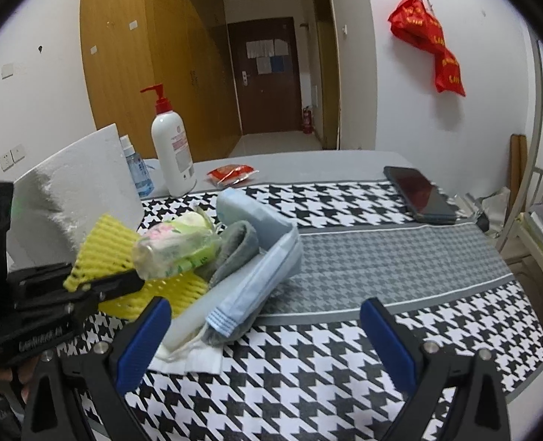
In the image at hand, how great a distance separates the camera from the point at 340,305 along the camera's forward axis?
0.582 feet

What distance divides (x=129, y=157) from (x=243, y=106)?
3562 millimetres

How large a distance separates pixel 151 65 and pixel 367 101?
4.367ft

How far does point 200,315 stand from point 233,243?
0.201 ft

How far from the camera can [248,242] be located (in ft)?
0.541

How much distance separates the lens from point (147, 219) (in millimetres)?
326

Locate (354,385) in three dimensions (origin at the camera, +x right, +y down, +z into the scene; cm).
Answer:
(5.8, 11.2, 11.8)

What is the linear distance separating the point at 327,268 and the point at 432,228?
0.163 metres

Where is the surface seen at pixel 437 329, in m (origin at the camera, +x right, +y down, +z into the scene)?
(0.142, 0.089, 0.138)

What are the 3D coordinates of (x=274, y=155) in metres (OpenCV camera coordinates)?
(0.008, -0.139, 0.478)

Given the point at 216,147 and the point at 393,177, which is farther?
the point at 216,147

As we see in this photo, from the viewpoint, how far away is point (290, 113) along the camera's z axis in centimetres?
348.8

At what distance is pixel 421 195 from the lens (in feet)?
0.939

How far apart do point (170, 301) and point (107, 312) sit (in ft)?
0.180

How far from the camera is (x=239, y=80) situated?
317.8 centimetres

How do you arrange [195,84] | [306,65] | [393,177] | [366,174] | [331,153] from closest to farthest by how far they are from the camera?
[393,177]
[366,174]
[331,153]
[195,84]
[306,65]

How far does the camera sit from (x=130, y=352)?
0.061m

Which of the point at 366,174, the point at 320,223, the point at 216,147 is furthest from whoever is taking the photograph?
the point at 216,147

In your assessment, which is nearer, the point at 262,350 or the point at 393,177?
the point at 262,350

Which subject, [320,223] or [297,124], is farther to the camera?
[297,124]

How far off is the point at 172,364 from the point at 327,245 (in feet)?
0.622

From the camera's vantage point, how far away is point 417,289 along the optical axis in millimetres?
175

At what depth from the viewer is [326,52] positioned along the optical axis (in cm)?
200.3
